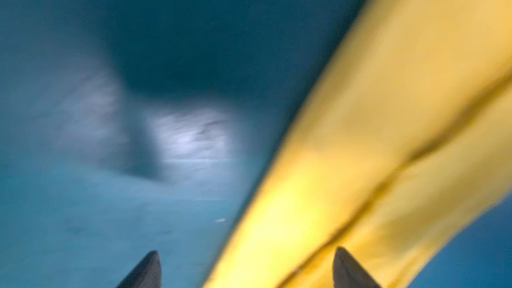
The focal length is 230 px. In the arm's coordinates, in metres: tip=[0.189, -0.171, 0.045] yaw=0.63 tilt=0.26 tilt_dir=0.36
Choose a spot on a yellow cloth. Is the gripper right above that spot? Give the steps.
Yellow cloth: pixel (412, 150)
Where the gripper would land: (228, 174)
Error right in the picture ≈ 0.118 m
Error up in the picture ≈ -0.003 m
Picture right, in the arm's axes = (cos(yaw), sin(yaw)) = (cos(0.63), sin(0.63)) = (0.808, 0.589)
Picture up, in the arm's axes = (-sin(yaw), cos(yaw)) = (-0.589, 0.808)
Move = error right · picture right + error up · picture up = 0.118 · (0.808, 0.589) + (-0.003) · (-0.589, 0.808) = (0.097, 0.067) m
Target = tip + move = (0.189, -0.171) + (0.097, 0.067) = (0.286, -0.104) m
Distance to move = √(0.097² + 0.067²) = 0.118 m
Lined up (within 0.02 m)? 0.118 ≥ 0.02, so no
